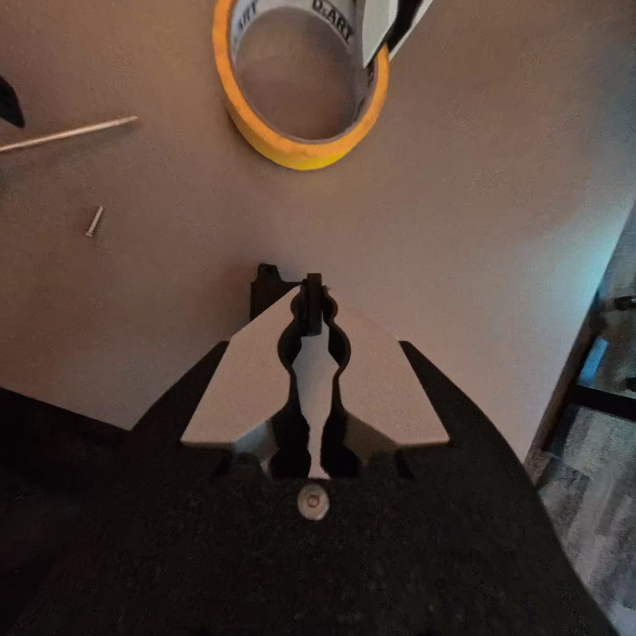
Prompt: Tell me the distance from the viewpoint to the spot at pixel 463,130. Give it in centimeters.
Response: 21.0 centimeters

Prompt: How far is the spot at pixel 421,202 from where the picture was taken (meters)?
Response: 0.204 meters

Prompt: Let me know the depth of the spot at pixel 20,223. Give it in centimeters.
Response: 14.6 centimeters

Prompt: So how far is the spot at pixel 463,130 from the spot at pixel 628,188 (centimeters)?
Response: 18.9 centimeters

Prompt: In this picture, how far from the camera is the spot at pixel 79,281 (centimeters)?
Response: 15.4 centimeters

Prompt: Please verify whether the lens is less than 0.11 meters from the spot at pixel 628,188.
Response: No

